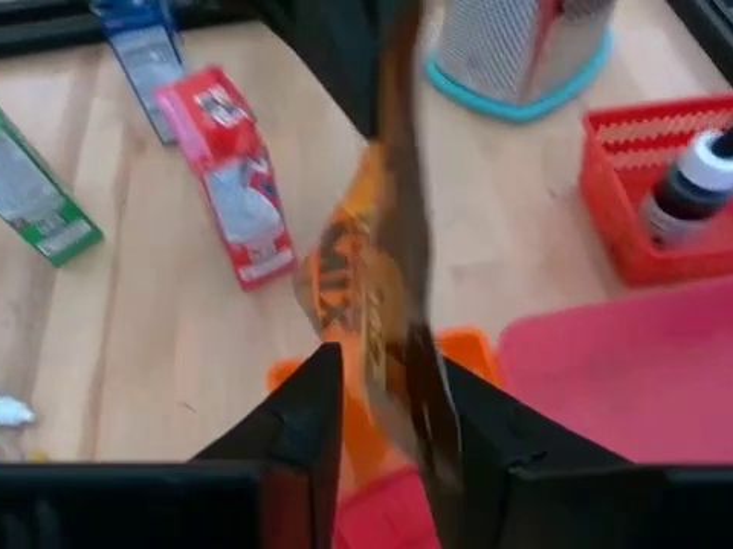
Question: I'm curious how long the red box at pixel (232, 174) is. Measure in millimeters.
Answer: 131 mm

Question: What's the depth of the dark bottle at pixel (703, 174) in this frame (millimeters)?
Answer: 243 mm

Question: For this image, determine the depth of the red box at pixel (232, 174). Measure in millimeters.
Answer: 252 mm

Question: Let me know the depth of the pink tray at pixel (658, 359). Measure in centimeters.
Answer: 28.8 cm

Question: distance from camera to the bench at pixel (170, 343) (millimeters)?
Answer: 325 mm

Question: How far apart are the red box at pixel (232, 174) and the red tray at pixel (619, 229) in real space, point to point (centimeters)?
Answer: 23.0 cm

